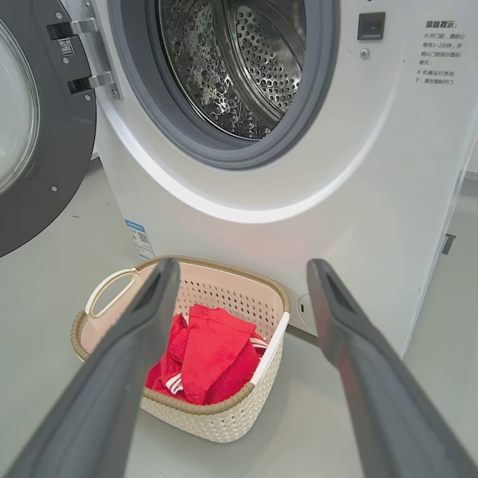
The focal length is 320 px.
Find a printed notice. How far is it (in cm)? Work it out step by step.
Position in the image: (441, 48)
Edge pixels: (418, 48), (461, 57)
Size in the image = √((461 − 418)² + (57 − 48)²) = 44 px
True size ≈ 3.2 cm
Depth = focal length × true size ÷ size in the image = 320 × 3.2 ÷ 44 = 23.3 cm
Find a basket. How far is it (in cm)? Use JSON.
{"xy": [217, 286], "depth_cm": 53.2}
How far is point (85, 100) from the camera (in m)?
0.470
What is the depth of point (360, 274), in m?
0.398
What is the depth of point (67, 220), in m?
1.047
